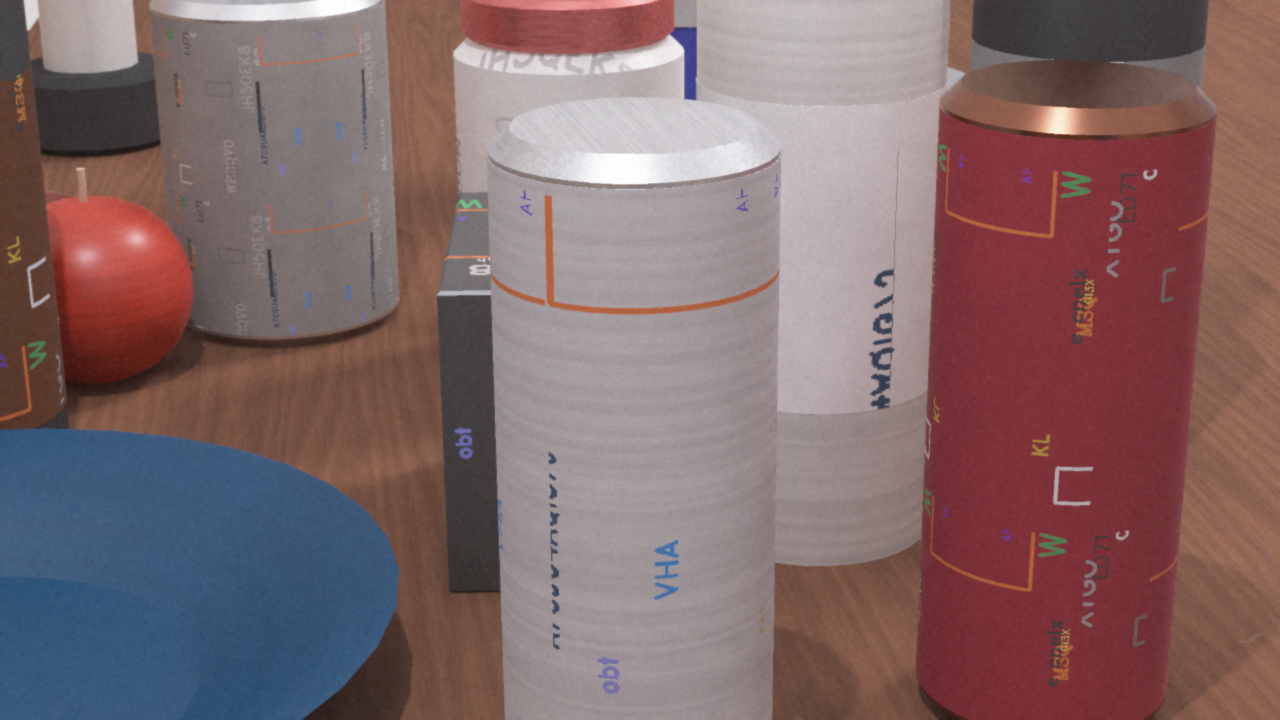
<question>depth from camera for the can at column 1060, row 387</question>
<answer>I'd say 398 mm.</answer>
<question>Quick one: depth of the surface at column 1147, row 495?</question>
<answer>It's about 410 mm away.</answer>
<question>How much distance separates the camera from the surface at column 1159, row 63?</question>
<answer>520 mm from the camera.</answer>
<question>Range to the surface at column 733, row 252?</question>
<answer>362 mm.</answer>
